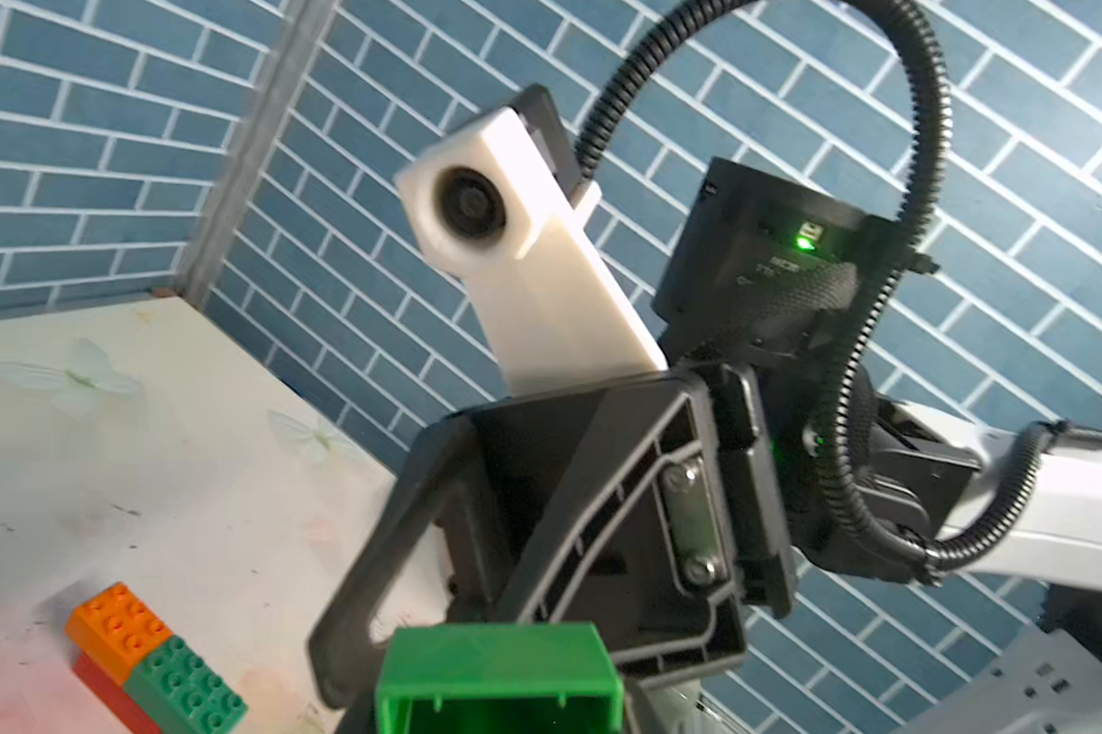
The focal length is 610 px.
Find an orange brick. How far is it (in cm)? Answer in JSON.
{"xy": [118, 630], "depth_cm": 35.1}
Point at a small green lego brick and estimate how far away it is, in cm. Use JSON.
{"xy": [179, 690], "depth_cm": 34.3}
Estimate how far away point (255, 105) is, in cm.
71.0
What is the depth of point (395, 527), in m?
0.158
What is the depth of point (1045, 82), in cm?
51.4
